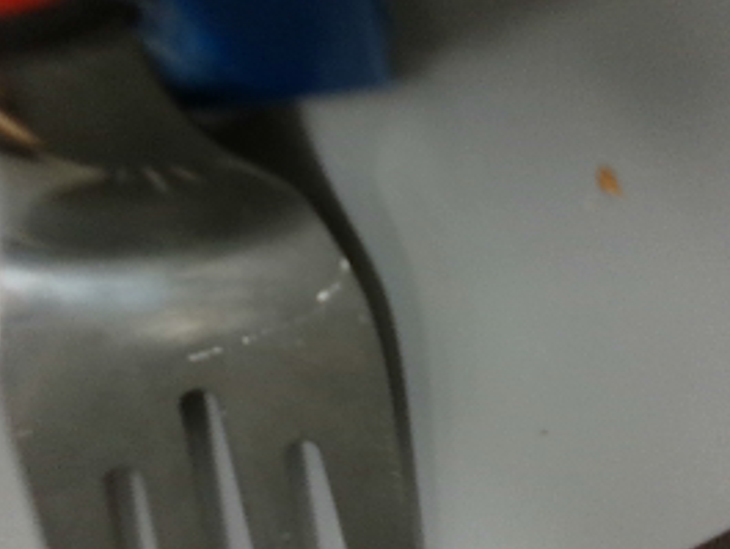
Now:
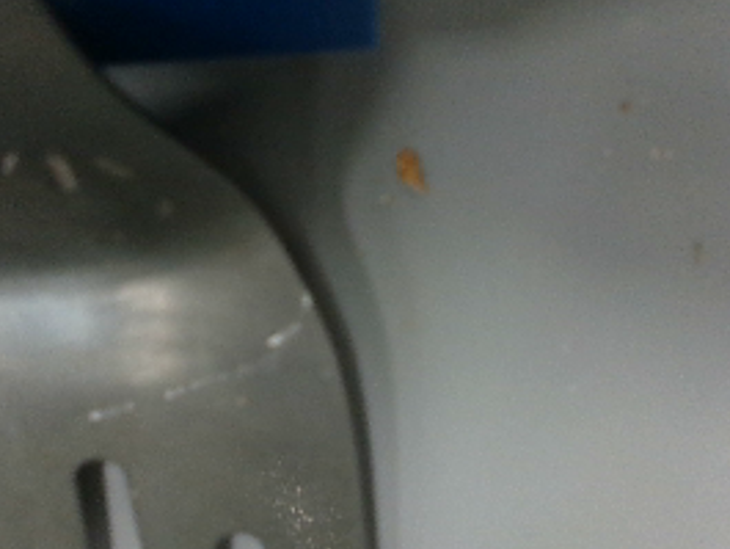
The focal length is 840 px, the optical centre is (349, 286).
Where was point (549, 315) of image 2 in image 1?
[725, 272]
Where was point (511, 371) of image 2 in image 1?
[698, 318]
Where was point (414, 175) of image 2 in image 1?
[609, 182]
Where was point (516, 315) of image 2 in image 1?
[699, 276]
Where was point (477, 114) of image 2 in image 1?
[655, 129]
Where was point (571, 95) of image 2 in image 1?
[728, 103]
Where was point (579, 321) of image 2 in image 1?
out of view
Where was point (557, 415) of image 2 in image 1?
out of view
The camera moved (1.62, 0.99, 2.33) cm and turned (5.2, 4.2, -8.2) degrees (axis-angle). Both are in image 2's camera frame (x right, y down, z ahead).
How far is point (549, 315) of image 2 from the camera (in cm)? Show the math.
In image 1: (725, 272)
Lens distortion: small
Corrected for the turn = (725, 272) rotated by (-5.2, -4.2, 8.2) degrees = (648, 396)
Disparity in x = 648 - 549 = 99 px
Pixels from centre = 648 - 349 = 299 px
Depth = (focal length × move right - pixels from centre × move ahead) / disparity = (840 × 1.62 - 299 × 2.33) / 99 = (1360.8 - 696.67) / 99 = 664.13 / 99 = 6.7 cm
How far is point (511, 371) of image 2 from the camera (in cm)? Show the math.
In image 1: (698, 318)
Lens distortion: small
Corrected for the turn = (698, 318) rotated by (-5.2, -4.2, 8.2) degrees = (618, 437)
Disparity in x = 618 - 511 = 107 px
Pixels from centre = 618 - 349 = 269 px
Depth = (focal length × move right - pixels from centre × move ahead) / disparity = (840 × 1.62 - 269 × 2.33) / 107 = (1360.8 - 626.77) / 107 = 734.03 / 107 = 6.9 cm
